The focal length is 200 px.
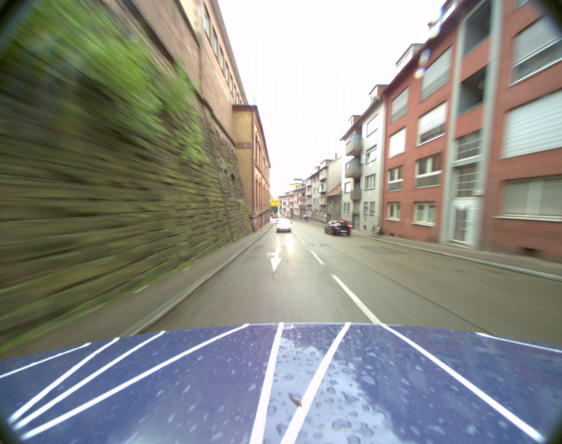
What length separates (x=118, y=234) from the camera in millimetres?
4054

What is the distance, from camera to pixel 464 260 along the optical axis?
7.63m

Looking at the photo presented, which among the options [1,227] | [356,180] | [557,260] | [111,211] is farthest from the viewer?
[356,180]

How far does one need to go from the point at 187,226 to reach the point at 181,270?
67.3 inches

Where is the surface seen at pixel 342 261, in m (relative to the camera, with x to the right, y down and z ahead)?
(2.40, 1.47, 7.80)

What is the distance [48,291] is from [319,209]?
46.5 metres

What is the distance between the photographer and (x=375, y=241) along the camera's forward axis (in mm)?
14735

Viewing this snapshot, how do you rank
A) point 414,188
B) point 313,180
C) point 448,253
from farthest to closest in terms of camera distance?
1. point 313,180
2. point 414,188
3. point 448,253

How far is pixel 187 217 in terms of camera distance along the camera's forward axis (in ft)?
23.2

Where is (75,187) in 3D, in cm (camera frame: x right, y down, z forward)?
(-350, -62, 334)

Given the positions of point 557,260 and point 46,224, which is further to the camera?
point 557,260

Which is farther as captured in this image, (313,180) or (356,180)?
(313,180)

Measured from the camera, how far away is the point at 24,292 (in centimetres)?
249

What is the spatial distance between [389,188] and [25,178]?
18996mm

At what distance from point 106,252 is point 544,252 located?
41.0 feet

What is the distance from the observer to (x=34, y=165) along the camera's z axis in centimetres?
286

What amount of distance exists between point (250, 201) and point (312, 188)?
121ft

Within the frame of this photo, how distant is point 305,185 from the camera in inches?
2559

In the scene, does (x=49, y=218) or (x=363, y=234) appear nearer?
(x=49, y=218)

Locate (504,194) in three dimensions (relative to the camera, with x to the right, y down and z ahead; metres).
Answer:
(8.95, -1.19, 7.96)

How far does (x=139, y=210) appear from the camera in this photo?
187 inches

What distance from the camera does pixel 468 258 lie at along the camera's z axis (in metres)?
7.81

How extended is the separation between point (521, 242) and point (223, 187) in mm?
13851
